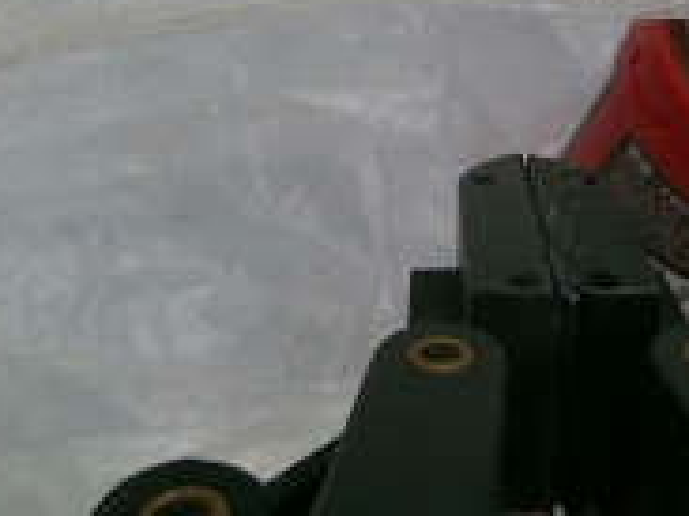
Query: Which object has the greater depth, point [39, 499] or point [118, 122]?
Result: point [118, 122]
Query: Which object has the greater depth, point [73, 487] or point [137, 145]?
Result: point [137, 145]
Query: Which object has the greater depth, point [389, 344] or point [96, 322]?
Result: point [96, 322]
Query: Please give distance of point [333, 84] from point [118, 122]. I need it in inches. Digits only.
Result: 2.1
